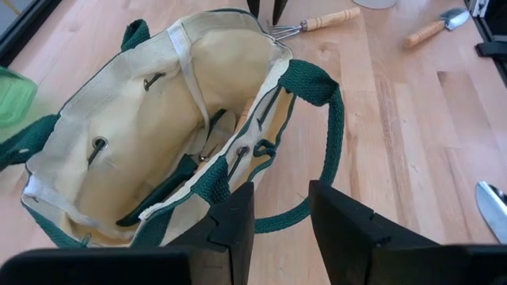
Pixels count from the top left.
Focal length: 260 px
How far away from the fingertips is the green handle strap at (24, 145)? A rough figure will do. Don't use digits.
fifteen centimetres
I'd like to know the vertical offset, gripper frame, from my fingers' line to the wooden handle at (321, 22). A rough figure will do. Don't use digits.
ten centimetres up
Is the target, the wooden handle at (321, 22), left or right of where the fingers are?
right
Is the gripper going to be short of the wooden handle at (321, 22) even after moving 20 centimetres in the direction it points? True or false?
true
